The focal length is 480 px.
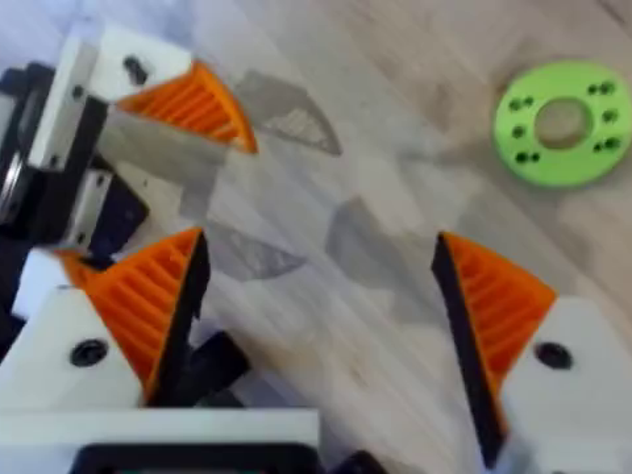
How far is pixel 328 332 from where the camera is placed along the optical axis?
1.423 feet

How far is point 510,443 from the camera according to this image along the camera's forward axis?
0.334 feet

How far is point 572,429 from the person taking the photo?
0.322ft

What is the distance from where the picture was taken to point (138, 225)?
0.461 meters

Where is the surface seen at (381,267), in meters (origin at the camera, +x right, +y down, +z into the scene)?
(0.055, 0.026, 0.411)

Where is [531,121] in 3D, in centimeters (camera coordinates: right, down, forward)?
(15.4, -8.2, 34.4)

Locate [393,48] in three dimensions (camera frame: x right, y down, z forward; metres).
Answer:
(0.061, -0.150, 0.380)

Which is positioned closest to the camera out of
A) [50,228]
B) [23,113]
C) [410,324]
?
[23,113]

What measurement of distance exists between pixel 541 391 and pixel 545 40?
32.5 centimetres

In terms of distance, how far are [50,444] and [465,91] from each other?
1.172 feet

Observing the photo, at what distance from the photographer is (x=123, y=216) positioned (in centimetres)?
45.9

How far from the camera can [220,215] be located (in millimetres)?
445

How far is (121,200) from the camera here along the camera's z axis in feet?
1.503

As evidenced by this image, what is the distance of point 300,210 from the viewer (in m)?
0.423

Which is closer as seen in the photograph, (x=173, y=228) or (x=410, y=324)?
(x=410, y=324)

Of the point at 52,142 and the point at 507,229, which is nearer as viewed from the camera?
the point at 52,142

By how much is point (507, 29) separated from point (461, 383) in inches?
11.12

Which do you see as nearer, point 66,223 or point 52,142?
point 52,142

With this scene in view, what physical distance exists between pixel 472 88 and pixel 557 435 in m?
0.321

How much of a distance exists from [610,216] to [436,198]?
0.412 ft

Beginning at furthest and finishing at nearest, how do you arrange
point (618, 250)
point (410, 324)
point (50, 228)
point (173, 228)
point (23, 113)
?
point (173, 228)
point (410, 324)
point (618, 250)
point (50, 228)
point (23, 113)

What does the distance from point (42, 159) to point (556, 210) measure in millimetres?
345

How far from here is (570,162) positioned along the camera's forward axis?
0.342m
